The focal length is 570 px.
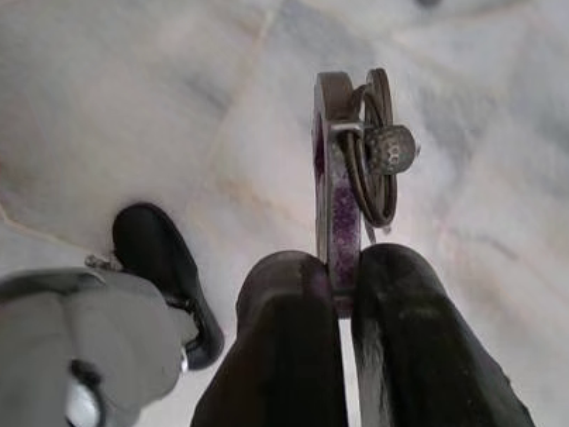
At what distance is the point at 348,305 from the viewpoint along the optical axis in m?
0.09

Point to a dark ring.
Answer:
(372,158)

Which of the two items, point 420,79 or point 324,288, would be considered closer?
point 324,288

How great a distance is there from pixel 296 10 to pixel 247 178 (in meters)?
0.19

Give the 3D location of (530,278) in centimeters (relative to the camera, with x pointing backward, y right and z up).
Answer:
(-67.3, 29.4, -7.8)

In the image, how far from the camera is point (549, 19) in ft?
2.09

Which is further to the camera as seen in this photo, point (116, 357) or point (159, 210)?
point (159, 210)

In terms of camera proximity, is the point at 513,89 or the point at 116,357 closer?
the point at 116,357

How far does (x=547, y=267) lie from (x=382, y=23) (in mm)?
345

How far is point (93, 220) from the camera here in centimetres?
61.8

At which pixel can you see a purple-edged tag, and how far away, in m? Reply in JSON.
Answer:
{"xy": [334, 179], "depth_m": 0.098}

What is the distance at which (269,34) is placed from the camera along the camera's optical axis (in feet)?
2.01

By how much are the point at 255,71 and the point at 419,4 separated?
0.19 metres

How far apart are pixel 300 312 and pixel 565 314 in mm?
708

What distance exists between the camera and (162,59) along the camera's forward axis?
1.992 ft

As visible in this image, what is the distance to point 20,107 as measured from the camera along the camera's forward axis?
1.965ft

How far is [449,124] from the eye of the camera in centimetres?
64.1

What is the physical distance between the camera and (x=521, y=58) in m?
0.64

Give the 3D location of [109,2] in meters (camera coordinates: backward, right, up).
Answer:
(-0.596, -0.181, 0.216)
